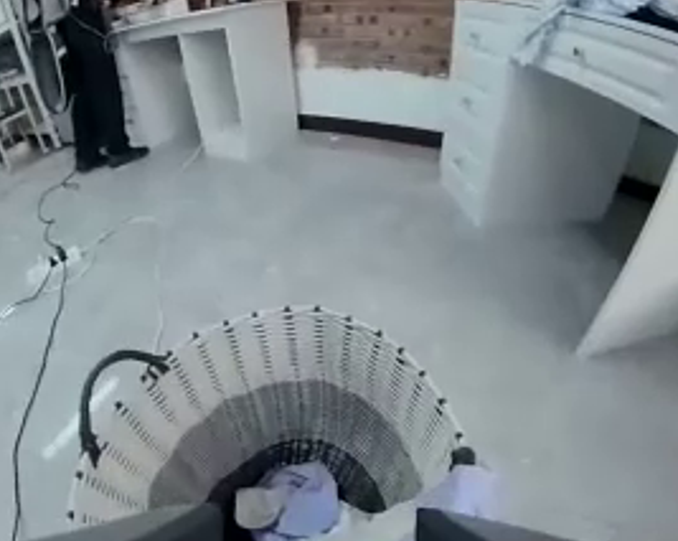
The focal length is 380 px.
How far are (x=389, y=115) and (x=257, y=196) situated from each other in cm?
88.7

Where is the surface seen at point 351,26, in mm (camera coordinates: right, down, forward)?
(71, -1244, 1829)

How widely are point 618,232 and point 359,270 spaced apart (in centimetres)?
106.8

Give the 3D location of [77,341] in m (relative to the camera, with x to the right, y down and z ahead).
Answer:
(-0.778, 0.194, 0.986)

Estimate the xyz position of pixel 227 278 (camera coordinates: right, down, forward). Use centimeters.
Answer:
(-35.3, 2.0, 118.3)

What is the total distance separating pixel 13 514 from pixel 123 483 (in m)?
0.593

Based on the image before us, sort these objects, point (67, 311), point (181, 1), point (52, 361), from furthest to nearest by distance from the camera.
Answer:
point (181, 1) → point (67, 311) → point (52, 361)

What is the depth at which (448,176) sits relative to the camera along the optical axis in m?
1.537

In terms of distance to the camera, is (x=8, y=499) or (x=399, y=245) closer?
(x=8, y=499)

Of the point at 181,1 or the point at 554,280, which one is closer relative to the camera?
the point at 554,280

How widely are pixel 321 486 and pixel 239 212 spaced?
45.45 inches

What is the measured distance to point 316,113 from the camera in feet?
7.109

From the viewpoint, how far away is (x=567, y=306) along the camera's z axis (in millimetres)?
1036

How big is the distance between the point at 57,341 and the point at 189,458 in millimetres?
814

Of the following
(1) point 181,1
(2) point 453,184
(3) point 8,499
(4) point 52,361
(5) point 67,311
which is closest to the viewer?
(3) point 8,499

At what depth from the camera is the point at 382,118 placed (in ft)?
6.634

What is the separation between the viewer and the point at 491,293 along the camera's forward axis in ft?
3.569

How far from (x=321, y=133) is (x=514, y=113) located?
1.299m

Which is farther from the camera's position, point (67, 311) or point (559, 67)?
point (67, 311)

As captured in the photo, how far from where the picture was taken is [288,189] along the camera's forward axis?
1.648 meters

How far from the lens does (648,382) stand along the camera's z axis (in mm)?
813

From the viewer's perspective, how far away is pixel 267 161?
1.901m

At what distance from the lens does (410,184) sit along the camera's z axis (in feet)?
5.393
